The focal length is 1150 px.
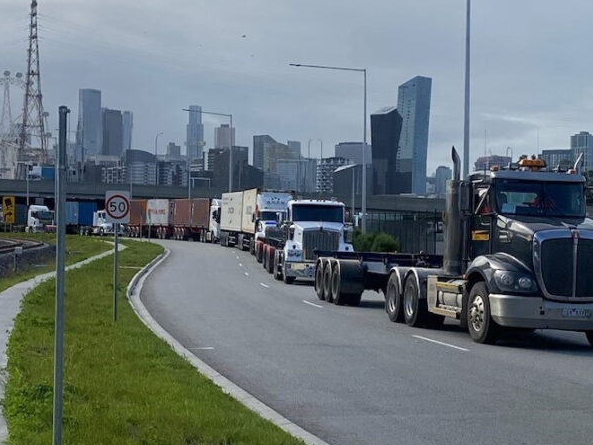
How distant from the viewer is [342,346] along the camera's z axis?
18796 mm

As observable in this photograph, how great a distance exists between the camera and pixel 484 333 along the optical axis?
1917 centimetres

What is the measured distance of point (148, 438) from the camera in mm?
9436

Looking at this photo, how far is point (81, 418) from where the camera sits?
10.1 m

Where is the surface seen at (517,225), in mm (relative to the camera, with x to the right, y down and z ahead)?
(3733, 51, 19186)

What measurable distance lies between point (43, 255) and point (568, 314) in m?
47.9

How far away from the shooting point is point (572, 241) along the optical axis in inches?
735

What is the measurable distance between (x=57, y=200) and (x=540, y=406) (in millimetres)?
7592

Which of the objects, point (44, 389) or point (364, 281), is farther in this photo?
point (364, 281)

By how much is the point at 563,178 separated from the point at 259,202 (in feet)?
118

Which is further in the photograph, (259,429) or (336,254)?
(336,254)

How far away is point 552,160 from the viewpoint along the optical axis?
3467 centimetres

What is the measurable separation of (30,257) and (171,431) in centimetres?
5110

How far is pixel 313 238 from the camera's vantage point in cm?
3900

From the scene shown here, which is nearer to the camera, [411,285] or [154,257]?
[411,285]

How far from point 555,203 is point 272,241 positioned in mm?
27014

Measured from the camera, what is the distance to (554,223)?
19417 millimetres

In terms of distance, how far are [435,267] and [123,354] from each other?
36.3 ft

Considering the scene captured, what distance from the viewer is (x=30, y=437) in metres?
9.30

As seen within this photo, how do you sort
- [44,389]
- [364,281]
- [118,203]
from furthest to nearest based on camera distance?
[364,281], [118,203], [44,389]

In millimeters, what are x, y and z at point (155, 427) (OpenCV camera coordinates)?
(-1205, 1759, 9954)

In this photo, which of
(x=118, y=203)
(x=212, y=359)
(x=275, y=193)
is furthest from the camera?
(x=275, y=193)

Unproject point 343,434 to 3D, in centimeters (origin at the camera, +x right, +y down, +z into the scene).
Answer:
(45, 201, 1088)
